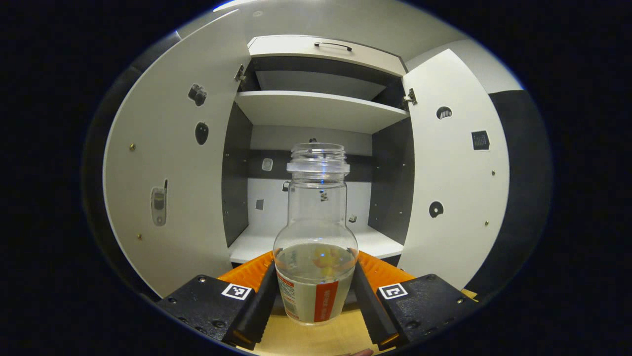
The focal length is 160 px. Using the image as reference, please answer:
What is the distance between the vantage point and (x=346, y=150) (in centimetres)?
60.5

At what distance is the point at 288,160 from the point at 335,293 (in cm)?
52.7

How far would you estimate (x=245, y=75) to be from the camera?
0.30 metres

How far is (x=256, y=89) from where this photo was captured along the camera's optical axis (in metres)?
0.45

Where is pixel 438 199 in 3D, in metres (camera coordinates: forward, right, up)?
(0.262, 0.267, -0.047)

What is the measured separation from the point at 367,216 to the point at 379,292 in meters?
0.60

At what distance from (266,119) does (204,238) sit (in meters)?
0.45

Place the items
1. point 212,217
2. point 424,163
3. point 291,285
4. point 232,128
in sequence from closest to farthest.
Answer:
point 291,285 < point 212,217 < point 424,163 < point 232,128

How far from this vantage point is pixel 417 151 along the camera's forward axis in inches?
13.31

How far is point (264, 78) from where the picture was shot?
0.43 metres

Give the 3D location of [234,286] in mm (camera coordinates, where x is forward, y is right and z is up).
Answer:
(64, -47, -70)

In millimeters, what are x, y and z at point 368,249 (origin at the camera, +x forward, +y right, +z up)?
(385, 150, -219)

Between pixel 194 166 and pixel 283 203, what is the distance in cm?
40.8

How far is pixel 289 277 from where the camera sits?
0.09 meters

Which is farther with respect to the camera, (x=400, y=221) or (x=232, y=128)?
(x=400, y=221)

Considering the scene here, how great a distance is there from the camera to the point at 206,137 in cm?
20.9

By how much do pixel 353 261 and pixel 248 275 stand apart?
7.6 cm

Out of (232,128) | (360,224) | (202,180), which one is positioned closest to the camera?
(202,180)

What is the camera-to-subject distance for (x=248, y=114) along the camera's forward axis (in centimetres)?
43.2

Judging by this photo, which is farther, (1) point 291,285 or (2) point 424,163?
(2) point 424,163

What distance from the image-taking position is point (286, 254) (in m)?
0.09

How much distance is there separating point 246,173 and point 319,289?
1.724 feet

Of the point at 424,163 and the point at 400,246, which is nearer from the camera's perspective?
the point at 424,163
